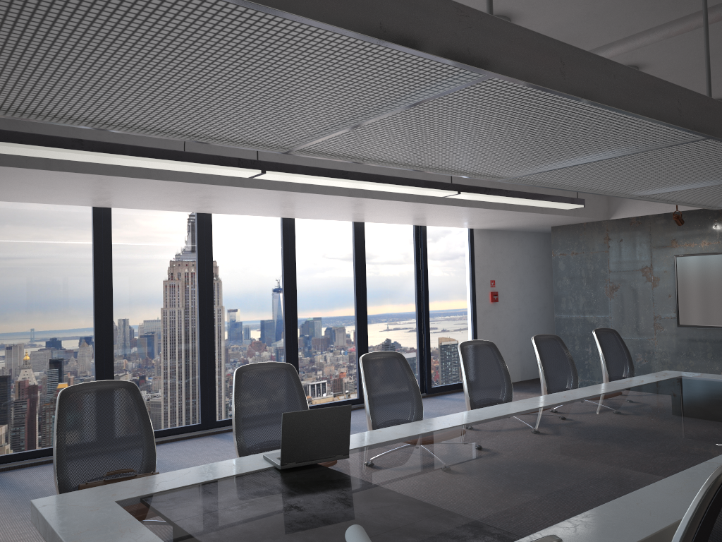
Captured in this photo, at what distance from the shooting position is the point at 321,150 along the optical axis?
10.4 ft

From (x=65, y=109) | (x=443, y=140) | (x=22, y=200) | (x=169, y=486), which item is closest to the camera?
(x=65, y=109)

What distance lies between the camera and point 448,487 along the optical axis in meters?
2.67

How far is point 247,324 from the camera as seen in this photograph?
764 cm

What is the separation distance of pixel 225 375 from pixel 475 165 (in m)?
4.77

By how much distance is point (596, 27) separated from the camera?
427 centimetres

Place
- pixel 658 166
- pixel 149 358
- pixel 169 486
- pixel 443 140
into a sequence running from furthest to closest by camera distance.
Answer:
pixel 149 358
pixel 658 166
pixel 443 140
pixel 169 486

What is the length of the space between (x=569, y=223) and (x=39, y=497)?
7712mm

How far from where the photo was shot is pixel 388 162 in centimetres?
353

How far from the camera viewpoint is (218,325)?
7.41 metres

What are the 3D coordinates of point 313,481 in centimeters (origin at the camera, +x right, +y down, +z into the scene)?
(-21, 94, 280)

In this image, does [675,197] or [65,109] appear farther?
[675,197]

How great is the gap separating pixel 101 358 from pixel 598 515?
18.4 ft

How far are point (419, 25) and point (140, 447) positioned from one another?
2488 millimetres

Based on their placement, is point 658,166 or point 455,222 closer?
point 658,166

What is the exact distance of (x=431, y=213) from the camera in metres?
7.77

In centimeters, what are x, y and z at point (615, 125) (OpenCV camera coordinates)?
(116, -66, 286)

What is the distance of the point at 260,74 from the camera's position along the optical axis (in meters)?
2.06

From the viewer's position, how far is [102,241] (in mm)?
6625

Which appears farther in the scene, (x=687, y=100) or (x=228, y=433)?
(x=228, y=433)

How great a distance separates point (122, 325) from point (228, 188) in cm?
225

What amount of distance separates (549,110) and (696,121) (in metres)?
0.89

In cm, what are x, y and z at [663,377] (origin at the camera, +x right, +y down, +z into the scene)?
(268, 95, 555)
